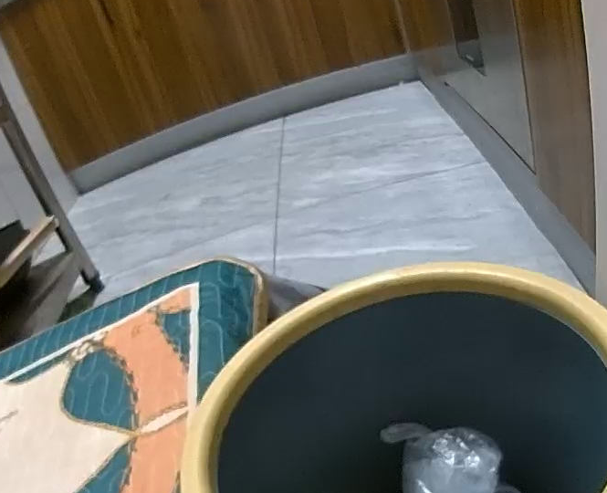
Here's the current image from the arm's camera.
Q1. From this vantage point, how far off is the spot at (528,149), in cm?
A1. It's roughly 76.4 centimeters from the lens.

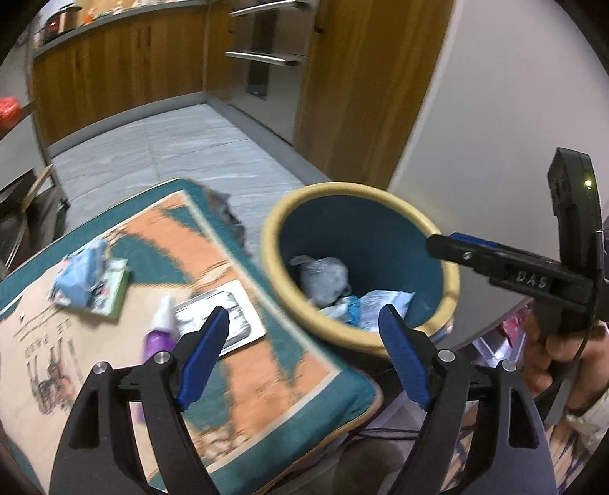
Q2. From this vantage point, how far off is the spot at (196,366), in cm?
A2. It's roughly 7.2 centimeters from the lens.

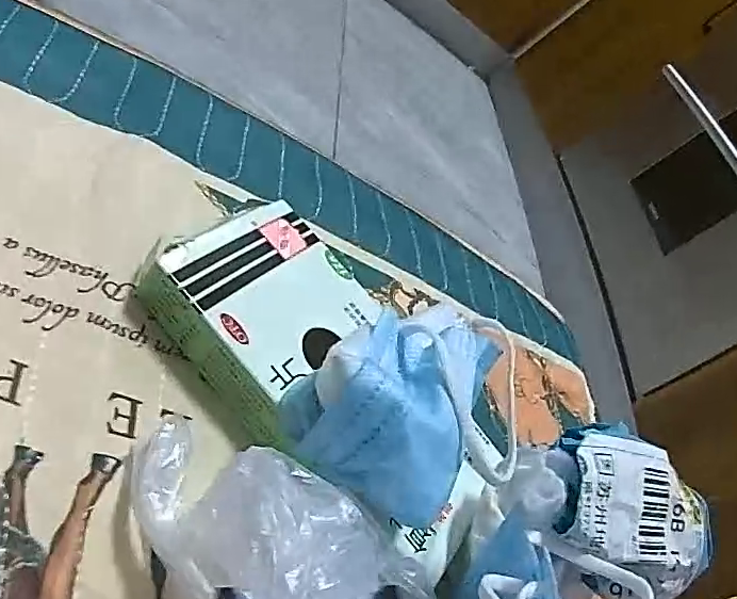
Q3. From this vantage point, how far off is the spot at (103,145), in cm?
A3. It's roughly 21.0 centimeters from the lens.

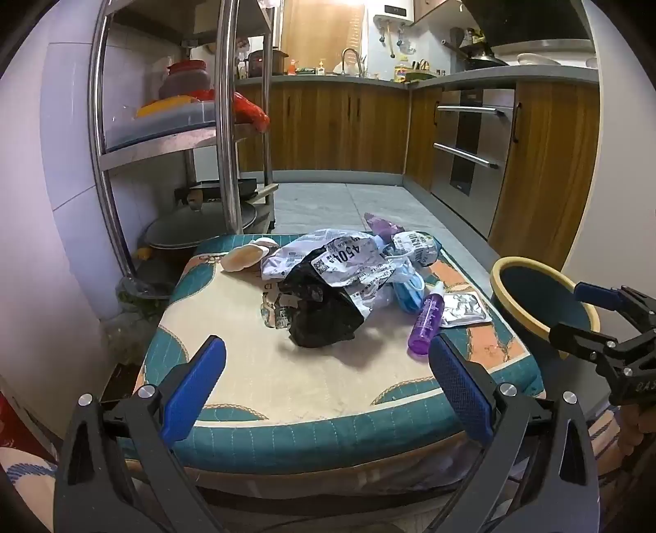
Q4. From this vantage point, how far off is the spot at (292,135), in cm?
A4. It's roughly 154.1 centimeters from the lens.

